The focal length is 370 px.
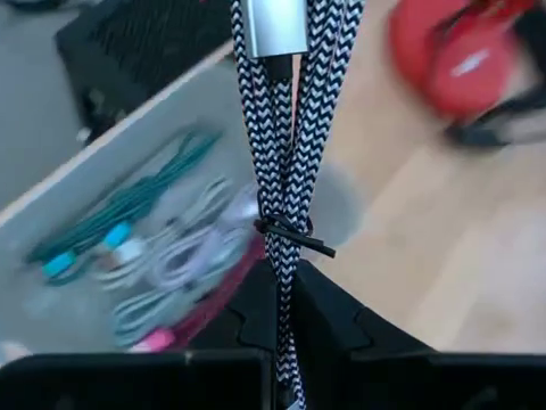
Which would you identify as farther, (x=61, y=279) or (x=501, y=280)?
(x=501, y=280)

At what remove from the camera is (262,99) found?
3.30 inches

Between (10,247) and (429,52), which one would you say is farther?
(429,52)

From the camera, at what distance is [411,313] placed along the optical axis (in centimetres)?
33.2

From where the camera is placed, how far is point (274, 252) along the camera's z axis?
0.309ft

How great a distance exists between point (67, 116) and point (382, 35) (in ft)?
1.018

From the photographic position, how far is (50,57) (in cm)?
25.6

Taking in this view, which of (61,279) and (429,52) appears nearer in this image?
(61,279)

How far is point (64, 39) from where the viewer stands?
25.6 centimetres

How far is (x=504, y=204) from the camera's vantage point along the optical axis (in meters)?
0.405

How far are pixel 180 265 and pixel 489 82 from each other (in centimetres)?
36.6

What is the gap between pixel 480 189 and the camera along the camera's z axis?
15.62 inches

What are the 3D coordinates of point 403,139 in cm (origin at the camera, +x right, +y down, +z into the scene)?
(12.7, -6.4, 37.1)

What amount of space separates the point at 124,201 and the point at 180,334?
0.313 feet

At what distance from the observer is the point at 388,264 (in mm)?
334

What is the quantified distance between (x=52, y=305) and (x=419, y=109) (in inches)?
14.53

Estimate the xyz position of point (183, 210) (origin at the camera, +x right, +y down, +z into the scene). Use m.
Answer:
(-0.061, 0.004, 0.248)
